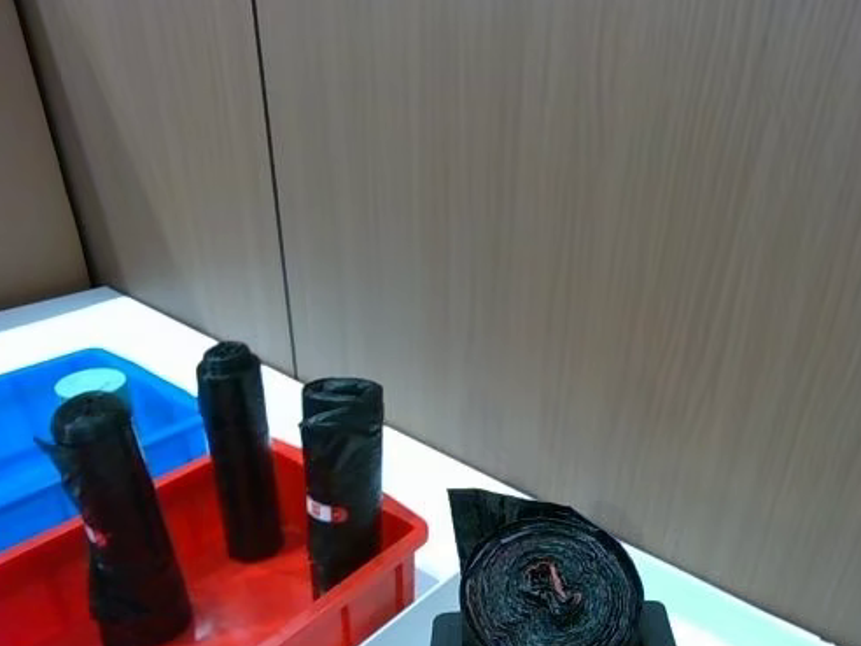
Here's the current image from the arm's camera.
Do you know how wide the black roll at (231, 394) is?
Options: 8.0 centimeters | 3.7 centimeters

3.7 centimeters

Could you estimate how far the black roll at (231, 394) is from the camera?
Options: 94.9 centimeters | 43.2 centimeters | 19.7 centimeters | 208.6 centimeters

43.2 centimeters

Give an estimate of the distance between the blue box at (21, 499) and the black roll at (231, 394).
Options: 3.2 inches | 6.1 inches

6.1 inches

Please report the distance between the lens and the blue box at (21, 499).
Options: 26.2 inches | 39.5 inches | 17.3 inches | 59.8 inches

17.3 inches

